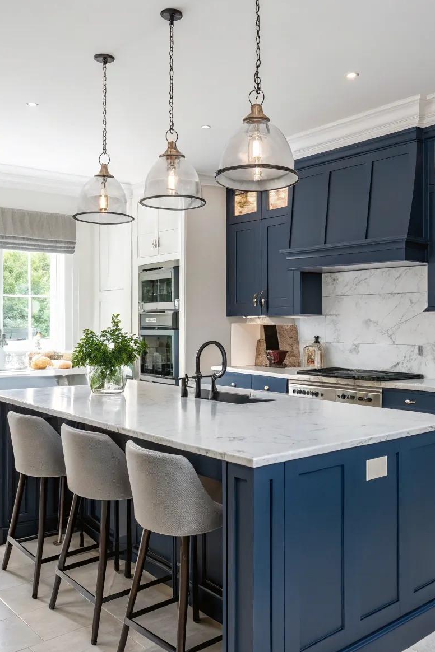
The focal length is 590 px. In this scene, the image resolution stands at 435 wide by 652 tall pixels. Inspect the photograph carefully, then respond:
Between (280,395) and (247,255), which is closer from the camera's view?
(280,395)

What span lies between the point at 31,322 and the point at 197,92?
10.6ft

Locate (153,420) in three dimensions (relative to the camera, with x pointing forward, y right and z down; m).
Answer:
(2.48, -0.27, 0.40)

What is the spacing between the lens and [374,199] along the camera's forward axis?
165 inches

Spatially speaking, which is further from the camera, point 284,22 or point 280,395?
point 280,395

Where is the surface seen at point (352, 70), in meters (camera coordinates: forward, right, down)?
(3.37, 0.78, -1.48)

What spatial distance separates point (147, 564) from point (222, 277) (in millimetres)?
3196

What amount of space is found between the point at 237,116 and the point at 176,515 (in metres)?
3.03

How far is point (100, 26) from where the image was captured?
2.90 metres

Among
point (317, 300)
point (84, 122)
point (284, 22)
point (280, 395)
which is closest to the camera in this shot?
point (284, 22)

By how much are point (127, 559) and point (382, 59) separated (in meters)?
2.96

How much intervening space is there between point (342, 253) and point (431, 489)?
230 centimetres

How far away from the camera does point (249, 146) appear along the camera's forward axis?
232cm

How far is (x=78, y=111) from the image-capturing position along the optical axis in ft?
13.5

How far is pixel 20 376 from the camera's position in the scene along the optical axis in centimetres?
534

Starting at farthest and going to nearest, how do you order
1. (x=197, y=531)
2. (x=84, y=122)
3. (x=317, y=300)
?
(x=317, y=300), (x=84, y=122), (x=197, y=531)

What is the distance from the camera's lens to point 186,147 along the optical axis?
493 cm

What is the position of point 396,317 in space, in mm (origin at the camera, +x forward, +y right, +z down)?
(4558, 1397, -68)

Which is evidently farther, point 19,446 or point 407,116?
point 407,116

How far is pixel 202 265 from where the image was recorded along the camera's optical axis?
5.56 metres

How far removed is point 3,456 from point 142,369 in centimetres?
246

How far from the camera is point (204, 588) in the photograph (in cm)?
262

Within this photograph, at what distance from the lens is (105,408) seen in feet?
9.38
